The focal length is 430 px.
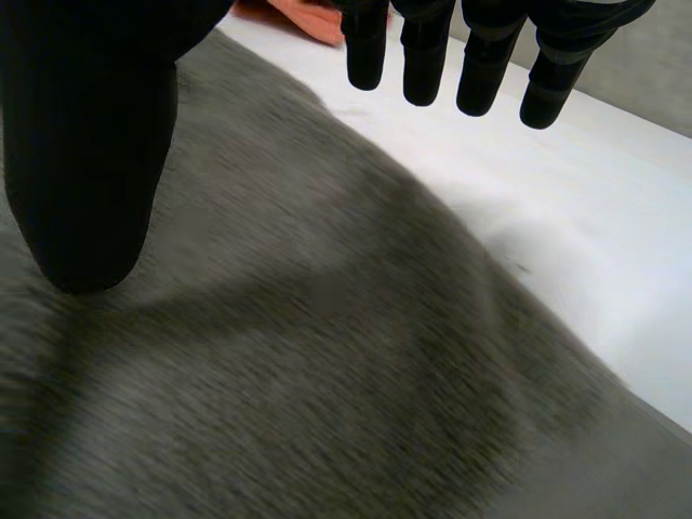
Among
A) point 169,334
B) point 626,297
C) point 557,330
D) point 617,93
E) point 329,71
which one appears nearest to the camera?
point 169,334

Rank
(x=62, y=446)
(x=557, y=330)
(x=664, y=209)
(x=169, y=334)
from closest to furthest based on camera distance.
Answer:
(x=62, y=446) → (x=169, y=334) → (x=557, y=330) → (x=664, y=209)

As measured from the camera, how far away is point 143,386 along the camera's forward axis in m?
0.114

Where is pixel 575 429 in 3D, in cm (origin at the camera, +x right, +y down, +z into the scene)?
(7.1, 5.3, 12.8)

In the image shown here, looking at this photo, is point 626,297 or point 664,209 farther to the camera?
point 664,209

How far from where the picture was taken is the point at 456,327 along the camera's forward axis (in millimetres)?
151

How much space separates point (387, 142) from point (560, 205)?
0.109m

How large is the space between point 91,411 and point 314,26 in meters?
0.418

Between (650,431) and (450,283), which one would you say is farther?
(450,283)

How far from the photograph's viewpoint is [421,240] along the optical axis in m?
0.186

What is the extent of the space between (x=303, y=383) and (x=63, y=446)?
0.060 meters

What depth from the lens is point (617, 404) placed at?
0.137 m

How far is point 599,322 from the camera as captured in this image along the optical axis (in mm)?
171

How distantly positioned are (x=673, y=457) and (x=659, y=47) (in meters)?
0.501

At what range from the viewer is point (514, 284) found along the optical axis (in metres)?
0.176

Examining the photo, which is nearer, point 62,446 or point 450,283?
point 62,446

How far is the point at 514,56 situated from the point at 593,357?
537 mm

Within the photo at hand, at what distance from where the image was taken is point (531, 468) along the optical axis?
117 millimetres

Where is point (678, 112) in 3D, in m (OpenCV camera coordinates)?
(0.367, -0.156, 0.461)

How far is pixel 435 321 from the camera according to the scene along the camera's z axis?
0.152 meters

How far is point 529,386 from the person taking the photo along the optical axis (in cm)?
13.8

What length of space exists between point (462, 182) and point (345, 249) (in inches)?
4.12

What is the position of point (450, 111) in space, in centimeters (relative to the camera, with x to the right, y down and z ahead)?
(8.5, -11.4, 33.6)
